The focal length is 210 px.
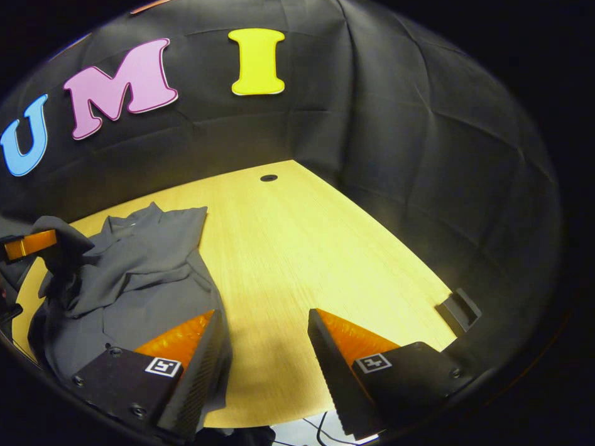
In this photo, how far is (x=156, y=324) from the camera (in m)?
0.20

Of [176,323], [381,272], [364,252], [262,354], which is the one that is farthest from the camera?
[364,252]

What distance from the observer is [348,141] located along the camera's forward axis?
26.69 inches

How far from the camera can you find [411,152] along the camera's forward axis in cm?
54.1

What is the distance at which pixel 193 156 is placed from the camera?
55.5 centimetres

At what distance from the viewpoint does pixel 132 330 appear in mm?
175

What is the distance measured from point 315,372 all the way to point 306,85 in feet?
2.54

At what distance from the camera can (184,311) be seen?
222 millimetres

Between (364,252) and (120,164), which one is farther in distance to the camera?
(120,164)

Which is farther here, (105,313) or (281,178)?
(281,178)

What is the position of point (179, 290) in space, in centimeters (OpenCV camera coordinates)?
(-17.6, 11.9, 25.3)

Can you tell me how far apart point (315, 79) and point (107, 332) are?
2.930ft

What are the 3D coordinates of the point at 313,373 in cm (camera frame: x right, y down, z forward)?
(2.8, 18.0, 15.8)

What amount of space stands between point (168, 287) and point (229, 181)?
1.450 ft

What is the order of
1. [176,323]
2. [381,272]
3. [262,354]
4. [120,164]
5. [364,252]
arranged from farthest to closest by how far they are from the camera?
[120,164] → [364,252] → [381,272] → [176,323] → [262,354]

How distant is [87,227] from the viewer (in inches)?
16.55

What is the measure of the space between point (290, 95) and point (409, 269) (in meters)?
0.62

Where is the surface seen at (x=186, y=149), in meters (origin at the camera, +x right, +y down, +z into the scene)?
(-0.335, -0.270, 0.525)

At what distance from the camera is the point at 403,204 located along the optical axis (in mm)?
616

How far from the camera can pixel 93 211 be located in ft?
1.54

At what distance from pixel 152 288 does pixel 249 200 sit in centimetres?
33.0

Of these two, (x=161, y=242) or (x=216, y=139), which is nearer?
(x=161, y=242)

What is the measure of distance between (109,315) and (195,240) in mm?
234
